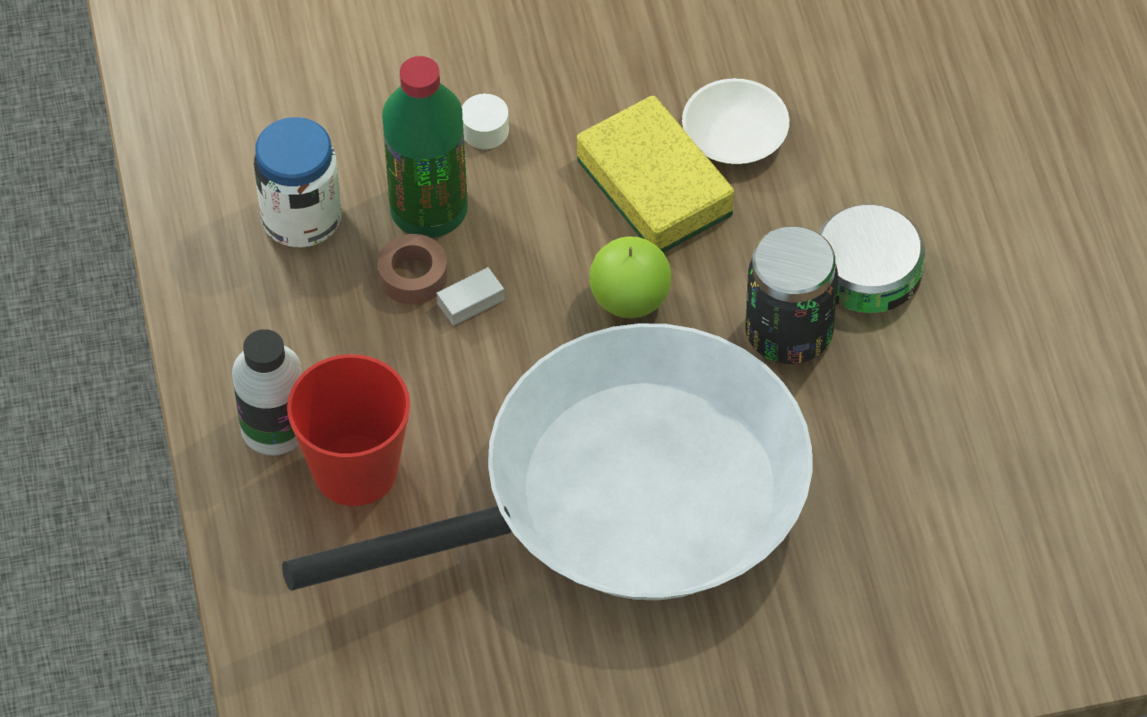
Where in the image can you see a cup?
(350, 426)

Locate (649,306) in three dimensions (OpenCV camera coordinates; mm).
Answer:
(58, -40, 2845)

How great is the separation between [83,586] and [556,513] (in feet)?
3.607

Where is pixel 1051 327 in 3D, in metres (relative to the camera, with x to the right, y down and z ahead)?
(0.368, -0.024, 2.868)

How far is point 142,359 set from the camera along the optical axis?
12.824 ft

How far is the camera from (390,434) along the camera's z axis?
2.791 m

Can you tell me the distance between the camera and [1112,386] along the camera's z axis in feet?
9.308

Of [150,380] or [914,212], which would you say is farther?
[150,380]

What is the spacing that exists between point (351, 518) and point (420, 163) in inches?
11.01

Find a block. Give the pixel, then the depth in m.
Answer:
[470, 296], 2.870 m

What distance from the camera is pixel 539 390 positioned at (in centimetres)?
280.4

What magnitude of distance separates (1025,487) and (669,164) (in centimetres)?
38.4

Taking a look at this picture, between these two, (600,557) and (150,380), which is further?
(150,380)

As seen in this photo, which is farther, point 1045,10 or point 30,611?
point 30,611

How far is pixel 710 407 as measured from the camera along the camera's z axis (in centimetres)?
282.5

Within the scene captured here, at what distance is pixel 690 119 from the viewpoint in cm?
296.7

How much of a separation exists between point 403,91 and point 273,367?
0.785 feet

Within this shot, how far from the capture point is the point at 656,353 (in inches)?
111.28

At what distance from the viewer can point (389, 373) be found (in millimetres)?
2745
